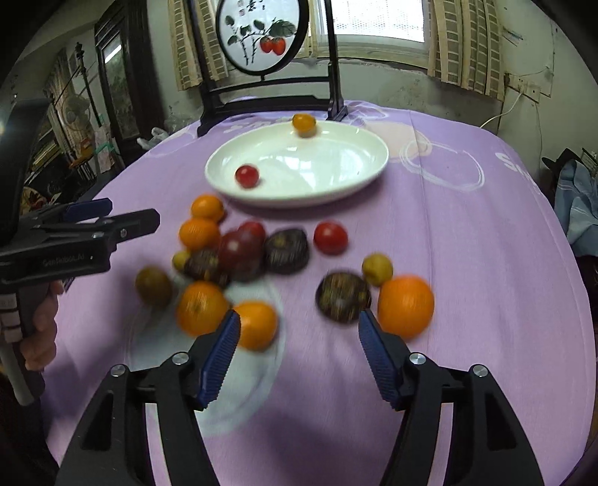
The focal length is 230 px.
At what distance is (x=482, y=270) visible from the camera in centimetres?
17.3

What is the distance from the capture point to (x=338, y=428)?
11.7 centimetres

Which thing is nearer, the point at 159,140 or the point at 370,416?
the point at 370,416

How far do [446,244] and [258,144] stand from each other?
33.4 cm

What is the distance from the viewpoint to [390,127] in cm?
38.0

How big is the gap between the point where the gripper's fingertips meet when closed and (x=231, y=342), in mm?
45

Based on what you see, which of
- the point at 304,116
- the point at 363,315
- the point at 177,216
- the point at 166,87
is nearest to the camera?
the point at 363,315

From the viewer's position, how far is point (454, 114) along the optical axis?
0.736 metres

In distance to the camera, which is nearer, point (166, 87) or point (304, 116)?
point (304, 116)

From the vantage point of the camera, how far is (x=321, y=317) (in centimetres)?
17.2

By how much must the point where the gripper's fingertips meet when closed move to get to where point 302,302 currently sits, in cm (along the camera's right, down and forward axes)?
(0.1, 0.2, 5.4)

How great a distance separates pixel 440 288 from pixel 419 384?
140 millimetres

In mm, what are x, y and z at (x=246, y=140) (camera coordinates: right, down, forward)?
(-94, -199, 360)

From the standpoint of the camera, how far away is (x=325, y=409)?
0.417 ft

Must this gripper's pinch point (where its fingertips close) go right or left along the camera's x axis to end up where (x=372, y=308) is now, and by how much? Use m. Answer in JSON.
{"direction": "right", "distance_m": 0.056}

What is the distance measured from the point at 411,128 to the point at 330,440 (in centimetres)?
49.4

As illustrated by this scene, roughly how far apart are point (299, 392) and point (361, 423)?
0.158ft

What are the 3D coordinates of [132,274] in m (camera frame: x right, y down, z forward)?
(-0.198, 0.024, 0.220)

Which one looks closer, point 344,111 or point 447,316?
point 447,316

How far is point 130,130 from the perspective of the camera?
1.168 meters

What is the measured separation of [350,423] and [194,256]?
0.594ft

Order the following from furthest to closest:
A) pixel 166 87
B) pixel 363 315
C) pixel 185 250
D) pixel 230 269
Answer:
1. pixel 166 87
2. pixel 185 250
3. pixel 230 269
4. pixel 363 315

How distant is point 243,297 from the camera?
0.627 ft

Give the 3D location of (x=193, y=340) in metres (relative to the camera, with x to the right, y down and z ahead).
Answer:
(-0.089, 0.070, 0.167)

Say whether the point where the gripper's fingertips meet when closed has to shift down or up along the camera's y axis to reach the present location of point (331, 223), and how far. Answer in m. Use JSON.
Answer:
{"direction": "up", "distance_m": 0.064}

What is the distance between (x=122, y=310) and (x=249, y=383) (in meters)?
0.165

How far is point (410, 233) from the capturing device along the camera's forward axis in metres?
0.217
